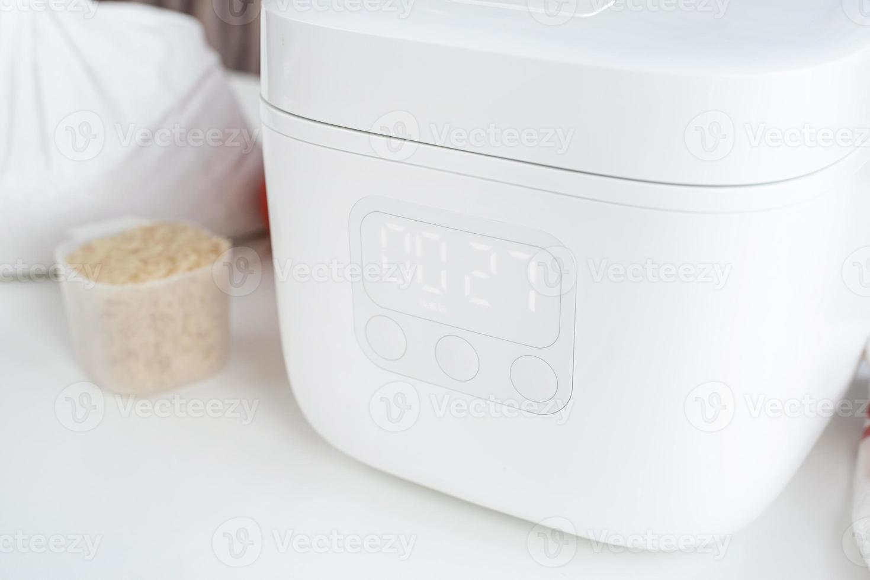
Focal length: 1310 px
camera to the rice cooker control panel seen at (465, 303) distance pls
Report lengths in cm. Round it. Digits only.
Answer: 43
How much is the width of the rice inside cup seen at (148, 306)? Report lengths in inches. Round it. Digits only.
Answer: 3
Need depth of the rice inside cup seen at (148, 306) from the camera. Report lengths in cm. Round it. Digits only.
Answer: 53
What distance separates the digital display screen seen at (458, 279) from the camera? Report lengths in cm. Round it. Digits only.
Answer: 43
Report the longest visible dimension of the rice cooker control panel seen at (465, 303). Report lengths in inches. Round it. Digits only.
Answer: 3
